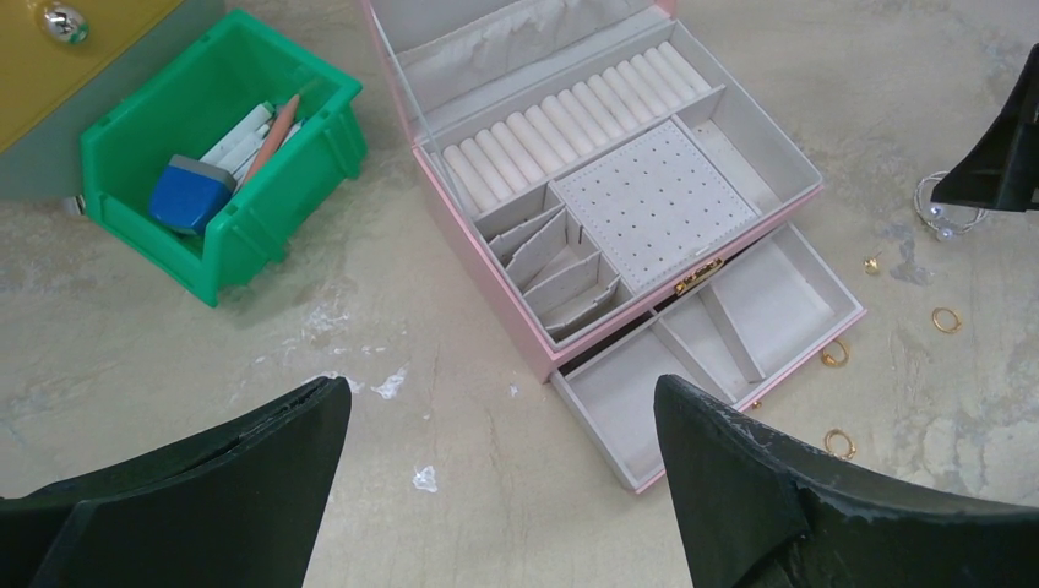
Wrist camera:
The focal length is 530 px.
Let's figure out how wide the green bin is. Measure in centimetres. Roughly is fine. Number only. 18
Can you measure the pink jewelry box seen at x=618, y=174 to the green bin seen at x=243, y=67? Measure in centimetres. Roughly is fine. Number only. 30
